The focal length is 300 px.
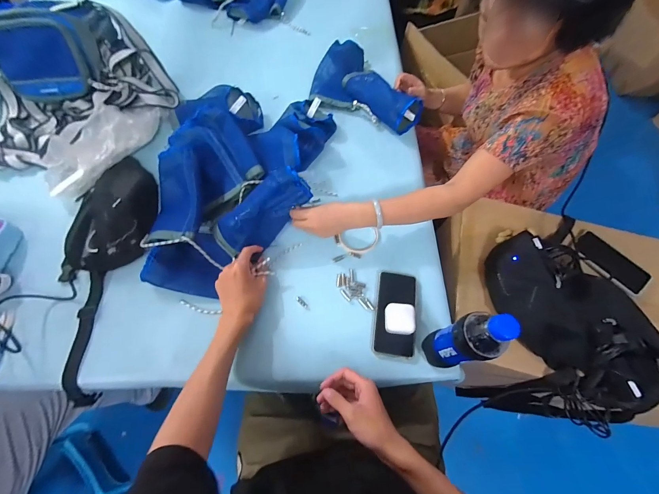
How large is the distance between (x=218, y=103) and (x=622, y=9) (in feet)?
2.494

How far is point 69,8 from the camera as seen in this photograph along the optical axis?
0.674 metres

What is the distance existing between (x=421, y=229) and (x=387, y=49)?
0.688 meters

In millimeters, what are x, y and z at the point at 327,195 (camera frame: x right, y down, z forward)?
(-5, -121, 704)

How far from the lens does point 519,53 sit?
0.507m

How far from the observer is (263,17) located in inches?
39.71

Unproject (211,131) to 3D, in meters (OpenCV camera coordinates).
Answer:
(-0.270, -0.263, 0.679)

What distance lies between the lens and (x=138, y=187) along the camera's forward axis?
0.646 metres

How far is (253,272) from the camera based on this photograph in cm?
58.0

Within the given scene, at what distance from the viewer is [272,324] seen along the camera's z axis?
0.561 m

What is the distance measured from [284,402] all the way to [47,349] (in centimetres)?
44.9

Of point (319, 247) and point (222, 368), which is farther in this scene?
point (319, 247)

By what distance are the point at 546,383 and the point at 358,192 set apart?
0.544 metres

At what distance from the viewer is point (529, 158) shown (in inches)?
23.11

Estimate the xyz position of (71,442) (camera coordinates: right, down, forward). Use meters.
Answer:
(-0.853, 0.644, 0.981)

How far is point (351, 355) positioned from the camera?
0.551m

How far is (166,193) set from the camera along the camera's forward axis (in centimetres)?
65.0

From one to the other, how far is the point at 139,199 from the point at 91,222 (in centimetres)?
9.8

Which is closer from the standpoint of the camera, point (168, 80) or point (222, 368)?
point (222, 368)

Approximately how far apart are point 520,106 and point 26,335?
3.339 feet

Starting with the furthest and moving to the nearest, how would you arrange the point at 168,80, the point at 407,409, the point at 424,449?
the point at 168,80, the point at 407,409, the point at 424,449

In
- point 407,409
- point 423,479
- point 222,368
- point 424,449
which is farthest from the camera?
point 407,409

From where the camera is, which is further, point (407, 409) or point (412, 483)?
point (407, 409)
